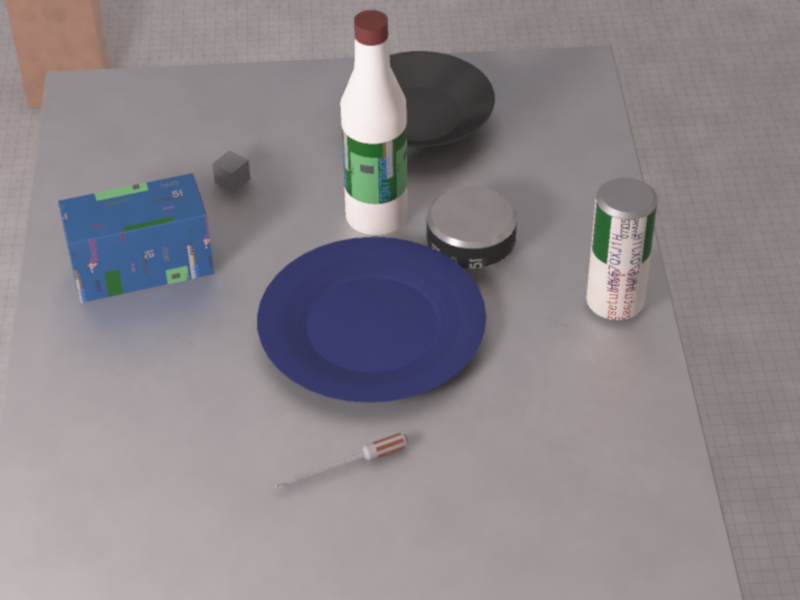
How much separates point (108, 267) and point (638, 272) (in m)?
0.48

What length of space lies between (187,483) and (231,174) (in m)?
0.36

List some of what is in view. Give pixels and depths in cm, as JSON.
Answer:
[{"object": "can", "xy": [472, 226], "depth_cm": 160.7}, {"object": "box", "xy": [137, 237], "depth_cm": 155.6}]

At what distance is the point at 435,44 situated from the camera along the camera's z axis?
3.13m

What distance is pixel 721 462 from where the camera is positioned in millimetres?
2444

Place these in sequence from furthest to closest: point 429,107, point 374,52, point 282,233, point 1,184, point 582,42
point 582,42
point 1,184
point 429,107
point 282,233
point 374,52

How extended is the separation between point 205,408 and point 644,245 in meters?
0.41

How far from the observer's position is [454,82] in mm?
1796

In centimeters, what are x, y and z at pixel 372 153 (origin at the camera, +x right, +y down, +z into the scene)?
(-2.5, -13.4, 157.8)

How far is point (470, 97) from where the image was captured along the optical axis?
5.834ft

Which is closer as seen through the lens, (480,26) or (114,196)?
(114,196)

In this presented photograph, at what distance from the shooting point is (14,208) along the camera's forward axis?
9.299 ft

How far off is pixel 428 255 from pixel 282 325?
158 millimetres

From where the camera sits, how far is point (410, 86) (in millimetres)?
1802

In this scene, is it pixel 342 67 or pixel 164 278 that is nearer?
pixel 164 278

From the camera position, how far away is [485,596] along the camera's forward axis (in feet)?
4.46

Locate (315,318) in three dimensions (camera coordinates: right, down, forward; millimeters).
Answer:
(-77, 17, 1570)

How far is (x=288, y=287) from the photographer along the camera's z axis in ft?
5.21
